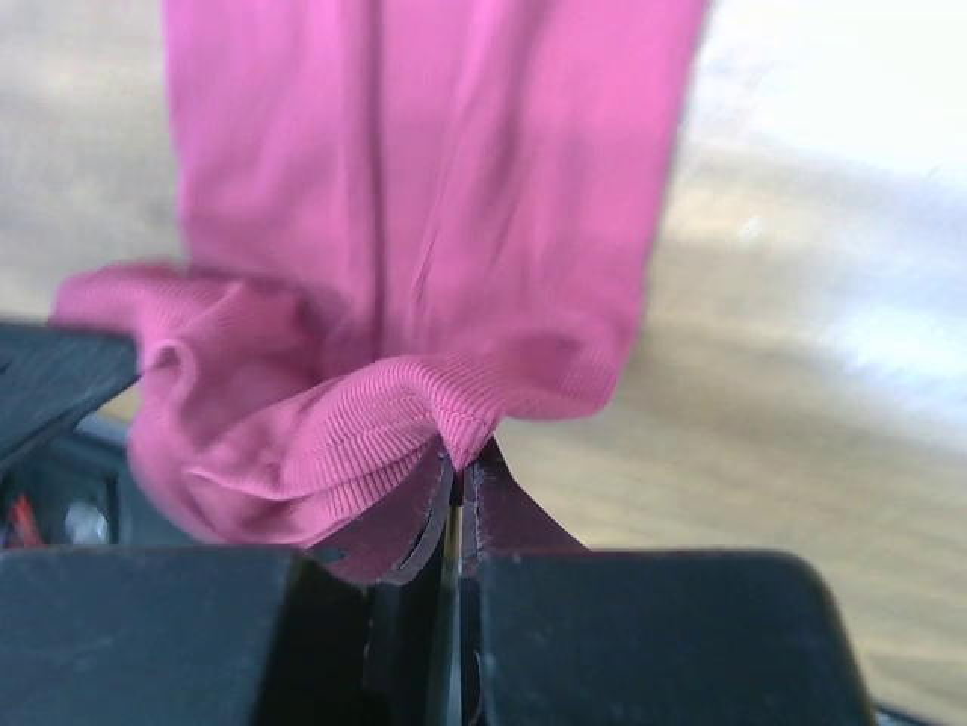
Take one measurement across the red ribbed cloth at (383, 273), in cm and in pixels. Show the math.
Real span ≈ 16.5 cm
Edge pixels: (94, 273), (641, 273)
Apparent span = 641 − 94 = 547 px
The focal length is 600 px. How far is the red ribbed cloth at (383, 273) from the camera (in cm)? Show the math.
Depth = focal length × real span / apparent span = 600 × 16.5 / 547 = 18.1 cm
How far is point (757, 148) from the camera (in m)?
0.163
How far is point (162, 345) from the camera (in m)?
0.170
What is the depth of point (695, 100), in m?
0.165
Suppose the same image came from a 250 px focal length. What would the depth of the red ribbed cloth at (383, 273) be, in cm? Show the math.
Depth = focal length × real span / apparent span = 250 × 16.5 / 547 = 7.5 cm
